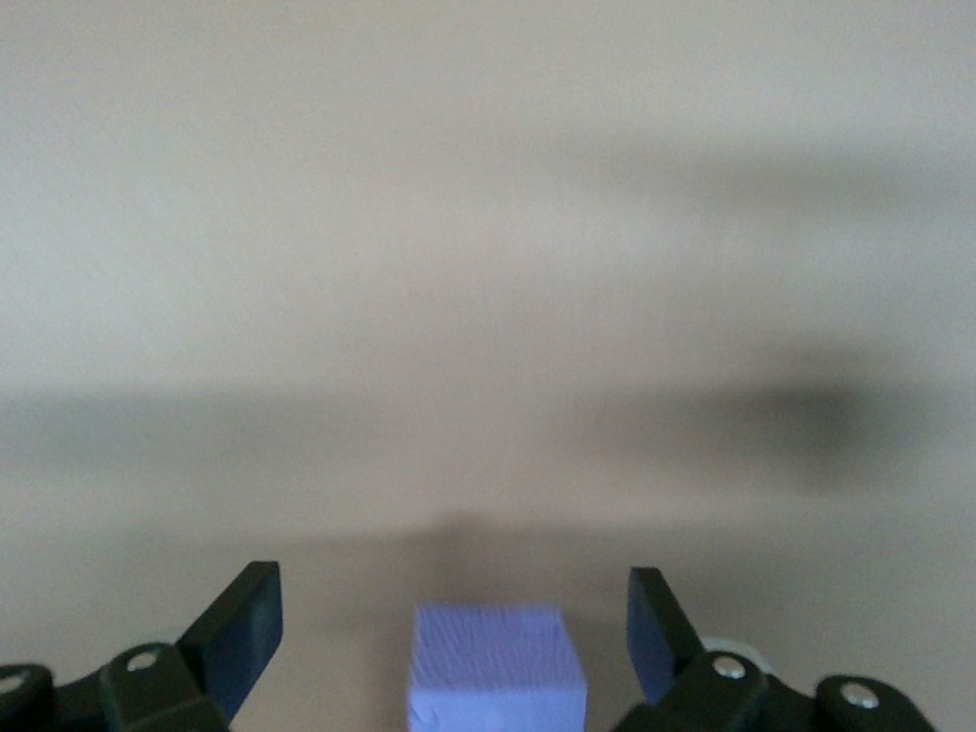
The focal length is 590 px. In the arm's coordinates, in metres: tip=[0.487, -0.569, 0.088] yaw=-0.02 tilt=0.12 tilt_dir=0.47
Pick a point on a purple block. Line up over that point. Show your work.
Purple block: pixel (496, 667)
Going straight down, the gripper lands at: (447, 513)
Error right in the image ≈ 0.015 m
Error up in the image ≈ -0.039 m
Image right, in the arm's axes = (cos(yaw), sin(yaw)) = (cos(-0.02), sin(-0.02)) = (1.000, -0.020)
Image up, in the arm's axes = (-sin(yaw), cos(yaw)) = (0.020, 1.000)
Move = error right × image right + error up × image up = 0.015 × (1.000, -0.020) + (-0.039) × (0.020, 1.000) = (0.014, -0.039) m
Goal = tip + move = (0.487, -0.569) + (0.014, -0.039) = (0.501, -0.608) m
Distance to move = √(0.014² + (-0.039)²) = 0.041 m
Lined up before the move (within 0.02 m)? 0.041 ≥ 0.02, so no
